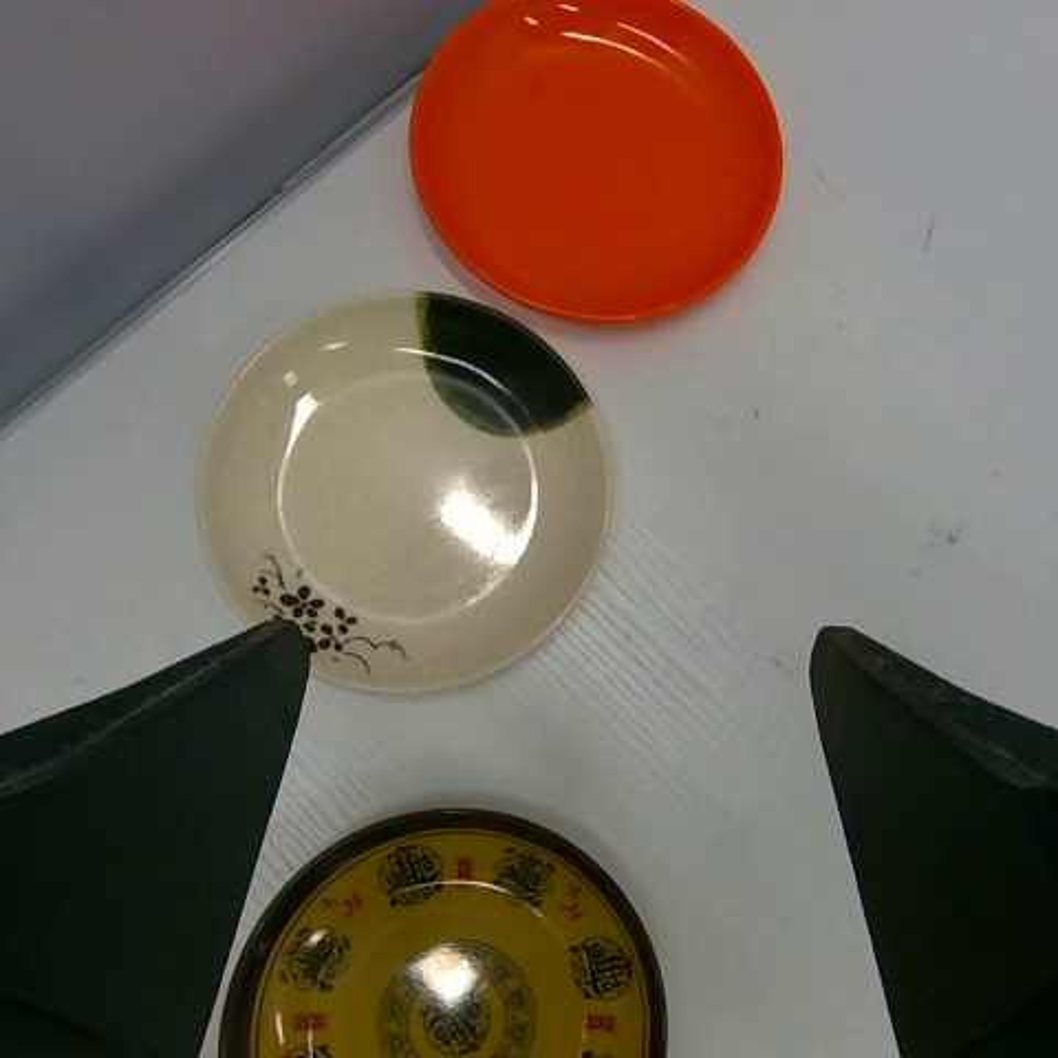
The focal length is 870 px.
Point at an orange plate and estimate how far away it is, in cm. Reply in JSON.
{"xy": [598, 153], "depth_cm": 35.6}
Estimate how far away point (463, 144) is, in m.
0.348
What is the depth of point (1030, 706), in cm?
34.4
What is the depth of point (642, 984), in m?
0.302
